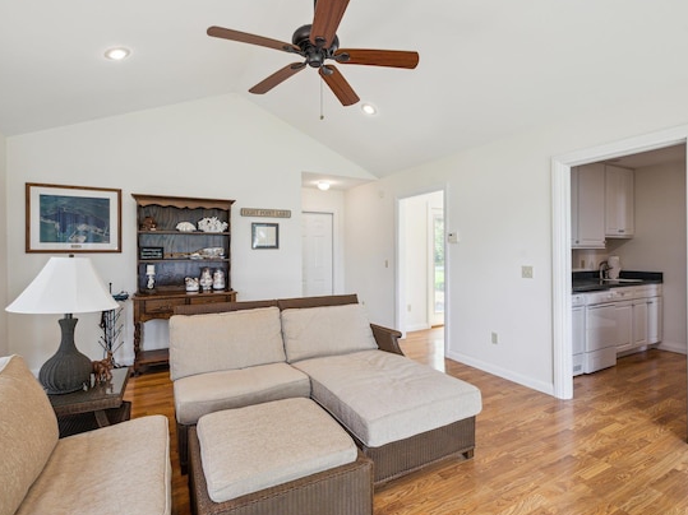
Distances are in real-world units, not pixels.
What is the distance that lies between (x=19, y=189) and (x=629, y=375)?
6393 millimetres

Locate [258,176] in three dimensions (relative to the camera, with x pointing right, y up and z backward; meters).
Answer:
(-1.09, 1.04, -4.81)

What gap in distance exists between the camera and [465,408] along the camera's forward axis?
211 cm

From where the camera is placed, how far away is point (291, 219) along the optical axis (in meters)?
5.01

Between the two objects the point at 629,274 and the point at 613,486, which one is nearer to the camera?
the point at 613,486

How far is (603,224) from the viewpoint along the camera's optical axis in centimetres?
449

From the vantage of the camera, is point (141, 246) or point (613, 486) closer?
point (613, 486)

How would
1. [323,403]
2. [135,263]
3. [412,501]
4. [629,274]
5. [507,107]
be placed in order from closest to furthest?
1. [412,501]
2. [323,403]
3. [507,107]
4. [135,263]
5. [629,274]

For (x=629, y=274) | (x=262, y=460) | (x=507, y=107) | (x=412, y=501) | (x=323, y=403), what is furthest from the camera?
(x=629, y=274)

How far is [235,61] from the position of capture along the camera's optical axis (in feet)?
11.7

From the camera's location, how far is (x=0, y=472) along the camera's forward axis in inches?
43.5

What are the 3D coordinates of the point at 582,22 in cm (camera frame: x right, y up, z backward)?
(142, 140, -219)

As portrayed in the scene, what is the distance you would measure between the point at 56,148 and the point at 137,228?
108 cm

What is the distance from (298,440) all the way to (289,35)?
3.02 metres

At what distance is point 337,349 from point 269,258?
2.33 meters

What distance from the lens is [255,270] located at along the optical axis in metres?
4.82

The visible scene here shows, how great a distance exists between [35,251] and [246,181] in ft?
7.50

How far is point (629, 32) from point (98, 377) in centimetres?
360

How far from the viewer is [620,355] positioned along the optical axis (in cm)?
440

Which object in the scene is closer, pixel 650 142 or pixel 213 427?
pixel 213 427

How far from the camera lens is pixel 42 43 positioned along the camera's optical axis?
7.76 ft

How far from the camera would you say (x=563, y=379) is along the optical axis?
10.3 feet

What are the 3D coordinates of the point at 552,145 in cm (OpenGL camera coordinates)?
(179, 96, -318)
